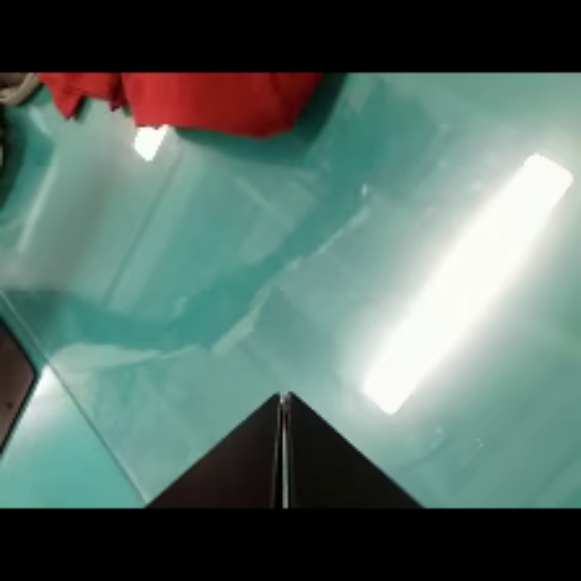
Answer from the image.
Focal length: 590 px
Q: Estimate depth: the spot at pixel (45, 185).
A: About 0.602 meters from the camera.
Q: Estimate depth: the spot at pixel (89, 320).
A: About 0.556 meters from the camera.
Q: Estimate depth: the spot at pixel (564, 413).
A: About 0.311 meters from the camera.
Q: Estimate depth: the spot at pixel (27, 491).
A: About 0.617 meters from the camera.
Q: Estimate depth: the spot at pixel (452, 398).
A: About 0.346 meters from the camera.
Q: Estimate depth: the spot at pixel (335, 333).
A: About 0.395 meters from the camera.
